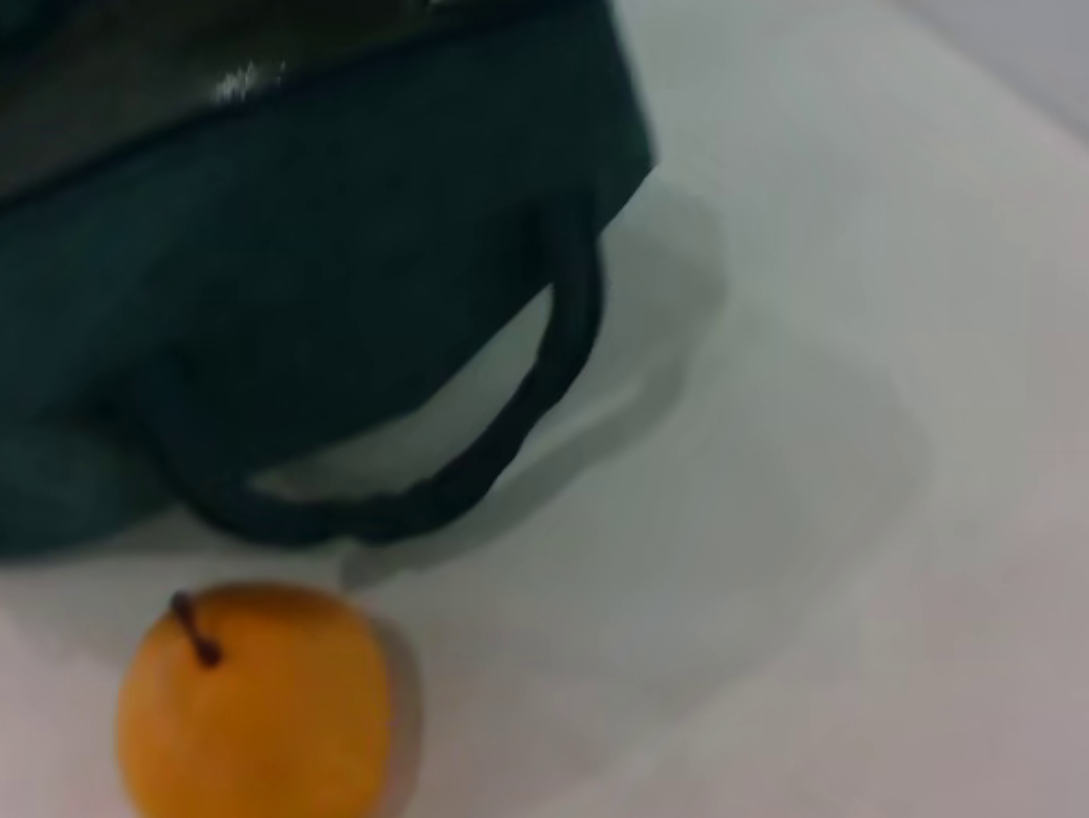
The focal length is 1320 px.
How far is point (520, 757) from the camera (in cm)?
36.7
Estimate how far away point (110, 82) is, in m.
0.28
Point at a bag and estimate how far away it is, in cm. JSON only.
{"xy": [196, 235], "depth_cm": 28.6}
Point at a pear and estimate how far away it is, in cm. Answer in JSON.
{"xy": [255, 720], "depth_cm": 32.2}
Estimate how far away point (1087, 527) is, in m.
0.40
